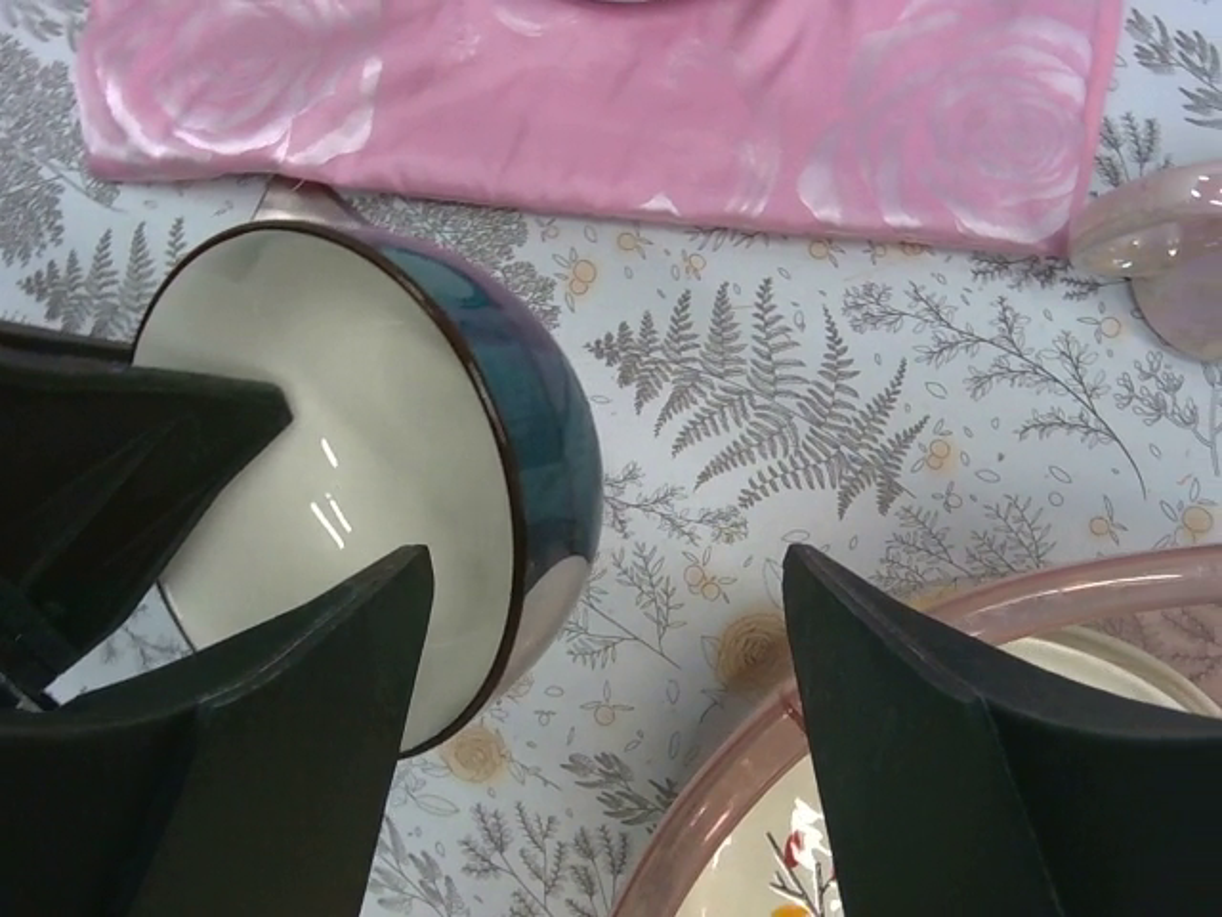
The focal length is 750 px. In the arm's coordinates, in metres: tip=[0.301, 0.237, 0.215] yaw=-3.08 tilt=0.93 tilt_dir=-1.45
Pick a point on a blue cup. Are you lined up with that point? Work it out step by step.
Blue cup: pixel (346, 480)
Spot straight below the gripper: (608, 560)
Gap right in the picture ≈ -0.073 m
Gap up in the picture ≈ 0.018 m
Picture right, in the arm's axes = (cos(yaw), sin(yaw)) = (cos(-3.08), sin(-3.08)) = (-0.998, -0.062)
Picture up, in the arm's axes = (-sin(yaw), cos(yaw)) = (0.062, -0.998)
Move = gap right * picture right + gap up * picture up = -0.073 * (-0.998, -0.062) + 0.018 * (0.062, -0.998) = (0.074, -0.013) m
Target = tip + move = (0.301, 0.237) + (0.074, -0.013) = (0.375, 0.224) m
Length of the move = sqrt(0.074^2 + (-0.013)^2) = 0.075 m
Lined up (within 0.02 m)? 0.075 >= 0.02, so no
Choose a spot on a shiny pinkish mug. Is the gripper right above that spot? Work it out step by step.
Shiny pinkish mug: pixel (1169, 251)
Spot straight below the gripper: (608, 560)
Gap right in the picture ≈ 0.209 m
Gap up in the picture ≈ 0.113 m
Picture right, in the arm's axes = (cos(yaw), sin(yaw)) = (cos(-3.08), sin(-3.08)) = (-0.998, -0.062)
Picture up, in the arm's axes = (-sin(yaw), cos(yaw)) = (0.062, -0.998)
Move = gap right * picture right + gap up * picture up = 0.209 * (-0.998, -0.062) + 0.113 * (0.062, -0.998) = (-0.202, -0.126) m
Target = tip + move = (0.301, 0.237) + (-0.202, -0.126) = (0.099, 0.111) m
Length of the move = sqrt((-0.202)^2 + (-0.126)^2) = 0.238 m
Lined up (within 0.02 m)? 0.238 >= 0.02, so no
